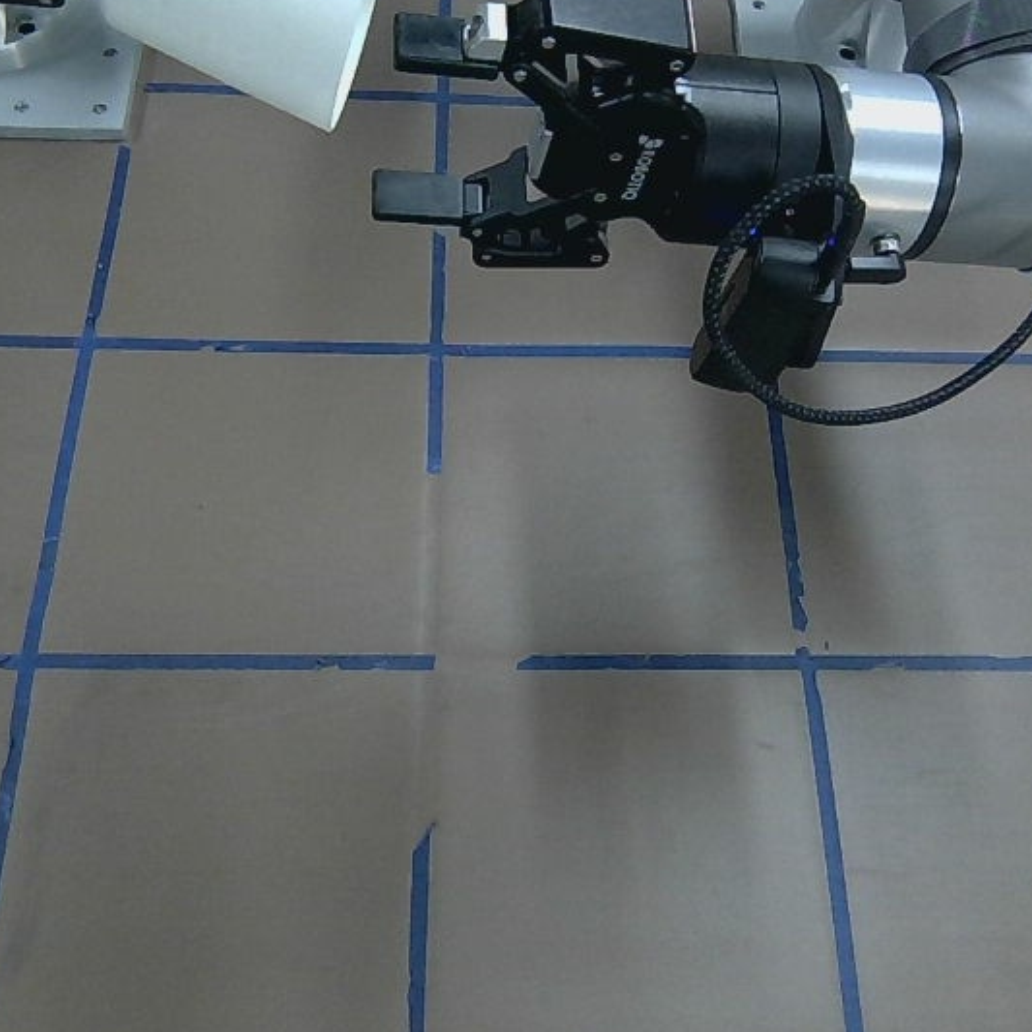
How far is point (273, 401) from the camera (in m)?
0.943
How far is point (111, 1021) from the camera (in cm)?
74.1
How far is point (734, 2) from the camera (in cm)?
114.7
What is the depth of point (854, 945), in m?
0.777
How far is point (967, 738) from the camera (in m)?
0.841
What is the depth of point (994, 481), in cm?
94.2
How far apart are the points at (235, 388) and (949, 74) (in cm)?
55.6
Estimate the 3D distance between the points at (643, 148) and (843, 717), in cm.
45.6
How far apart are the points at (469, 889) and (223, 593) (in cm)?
24.7
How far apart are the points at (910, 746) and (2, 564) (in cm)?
58.9
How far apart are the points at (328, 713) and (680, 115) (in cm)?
47.0
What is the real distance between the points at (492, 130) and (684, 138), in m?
0.590
